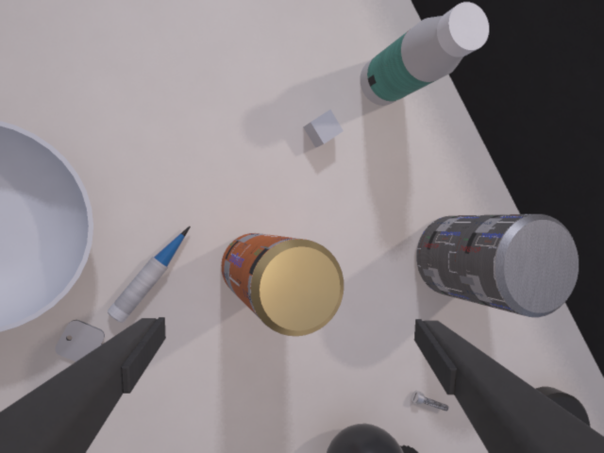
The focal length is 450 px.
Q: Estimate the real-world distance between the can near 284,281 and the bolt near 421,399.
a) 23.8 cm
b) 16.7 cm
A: a
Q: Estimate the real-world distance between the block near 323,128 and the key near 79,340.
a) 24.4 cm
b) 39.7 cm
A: a
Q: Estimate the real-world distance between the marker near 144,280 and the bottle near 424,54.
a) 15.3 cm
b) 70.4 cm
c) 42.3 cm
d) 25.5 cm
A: d
